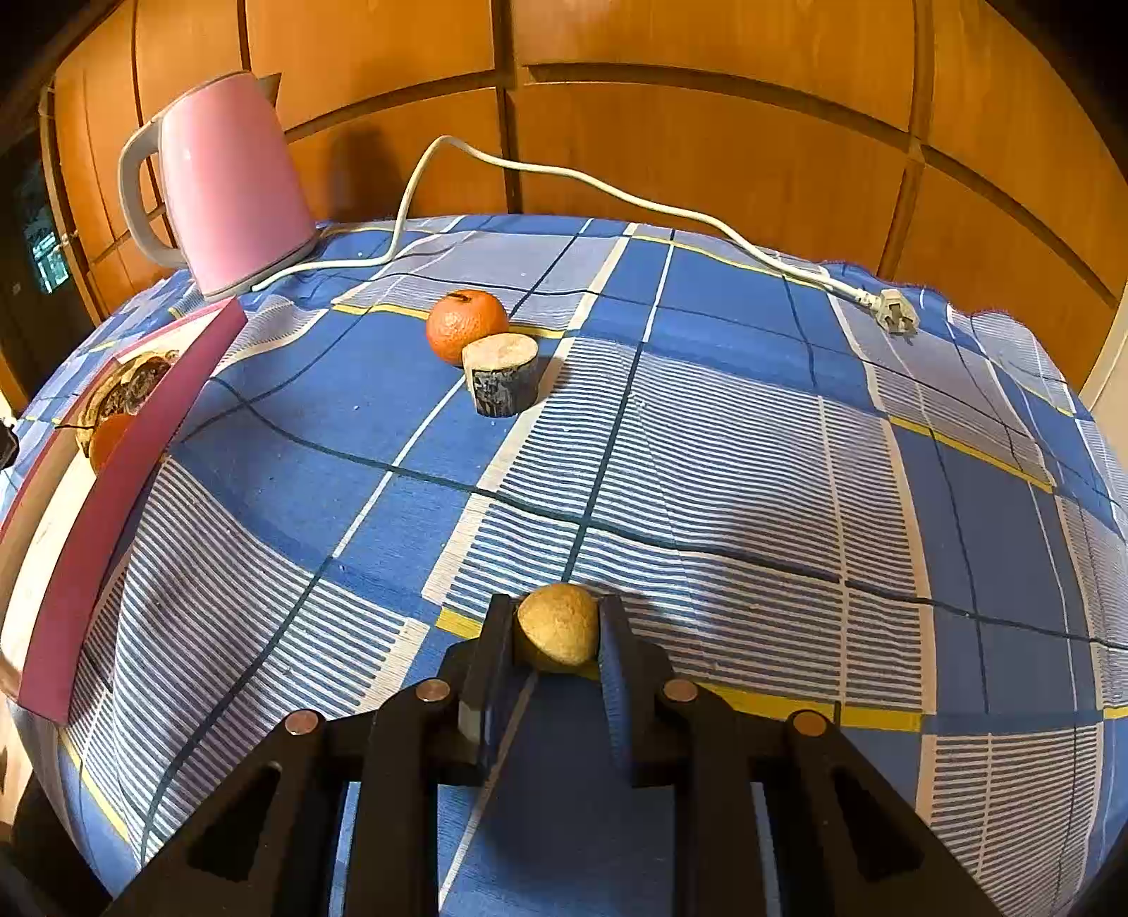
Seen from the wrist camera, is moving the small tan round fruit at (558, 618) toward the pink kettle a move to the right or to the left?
Left.
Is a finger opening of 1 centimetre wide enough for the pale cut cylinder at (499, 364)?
No.
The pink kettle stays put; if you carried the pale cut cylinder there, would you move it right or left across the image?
Left.
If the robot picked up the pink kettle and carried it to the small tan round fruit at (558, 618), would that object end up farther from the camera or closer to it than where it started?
Closer.
